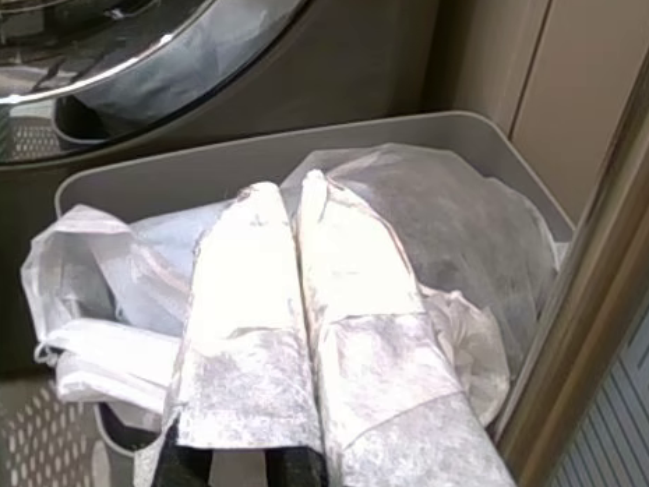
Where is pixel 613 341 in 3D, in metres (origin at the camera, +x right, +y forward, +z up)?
(0.126, 0.416, -0.043)

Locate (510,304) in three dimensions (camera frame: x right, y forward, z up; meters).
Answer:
(0.121, 0.619, -0.041)

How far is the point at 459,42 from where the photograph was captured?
29.06 inches

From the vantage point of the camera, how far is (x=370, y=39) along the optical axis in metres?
0.689

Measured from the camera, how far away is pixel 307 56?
67.7cm

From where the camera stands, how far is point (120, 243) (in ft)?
1.874

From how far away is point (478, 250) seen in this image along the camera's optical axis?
62.6 centimetres

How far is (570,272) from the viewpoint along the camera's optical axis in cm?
39.9

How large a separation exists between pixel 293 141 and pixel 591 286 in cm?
37.1

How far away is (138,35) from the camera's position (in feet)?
2.058

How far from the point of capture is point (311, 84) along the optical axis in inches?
27.40

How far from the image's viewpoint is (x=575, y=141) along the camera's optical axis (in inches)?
29.82

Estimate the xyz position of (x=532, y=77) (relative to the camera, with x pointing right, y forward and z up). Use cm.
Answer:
(15.6, 70.9, 12.7)

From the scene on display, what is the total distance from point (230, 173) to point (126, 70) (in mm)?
129
